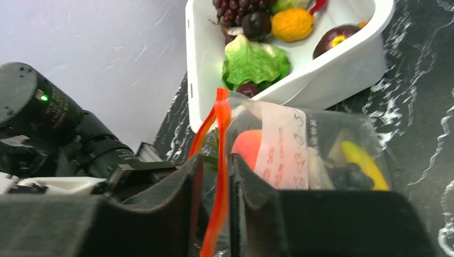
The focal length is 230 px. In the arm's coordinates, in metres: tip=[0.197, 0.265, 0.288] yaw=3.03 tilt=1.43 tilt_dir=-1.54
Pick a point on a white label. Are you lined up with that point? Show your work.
White label: pixel (14, 141)
Where the gripper would land if it went straight down: (351, 208)
Offset right in the image ≈ -0.120 m
Offset up in the image ≈ 0.020 m
Image right, in the arm's axes = (cos(yaw), sin(yaw)) = (cos(3.03), sin(3.03)) = (-0.994, 0.111)
Image up, in the arm's axes = (-sin(yaw), cos(yaw)) = (-0.111, -0.994)
Move = offset right * image right + offset up * image up = -0.120 * (-0.994, 0.111) + 0.020 * (-0.111, -0.994) = (0.117, -0.033) m
Goal = tip + move = (0.197, 0.265) + (0.117, -0.033) = (0.314, 0.232) m
Distance to move = sqrt(0.117^2 + (-0.033)^2) = 0.122 m
Lined up (within 0.02 m)? 0.122 >= 0.02, so no
